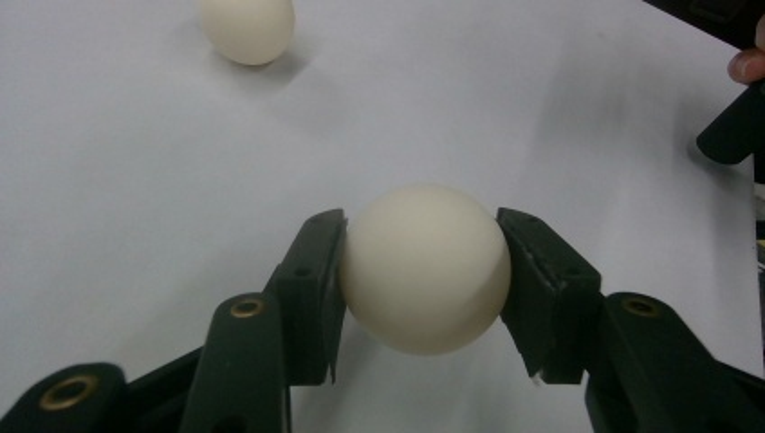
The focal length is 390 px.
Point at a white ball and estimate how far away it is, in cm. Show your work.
Pixel: (426, 257)
Opposite edges: (424, 186), (424, 354)
Apparent span = 354 - 186 = 168 px
Actual span ≈ 3.3 cm
Depth = focal length · actual span / apparent span = 390 · 3.3 / 168 = 7.7 cm
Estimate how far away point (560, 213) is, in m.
0.178
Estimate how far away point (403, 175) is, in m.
0.168
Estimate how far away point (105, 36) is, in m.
0.172
